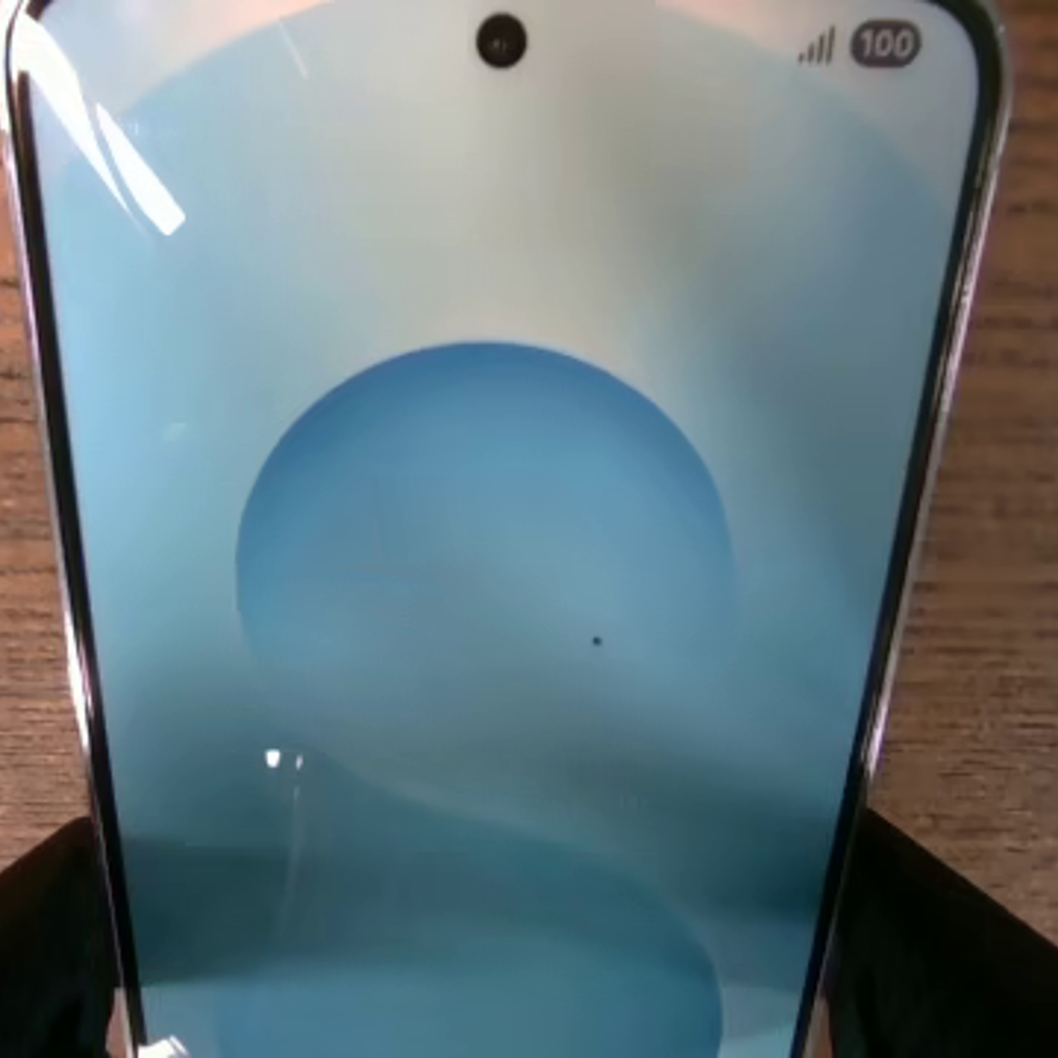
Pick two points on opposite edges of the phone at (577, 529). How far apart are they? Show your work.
Real size ≈ 7.2 cm
Opposite edges: (60, 529), (915, 529)
Apparent size = 915 - 60 = 855 px
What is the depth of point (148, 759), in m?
0.08
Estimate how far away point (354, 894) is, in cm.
8.9
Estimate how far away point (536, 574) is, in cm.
8.0
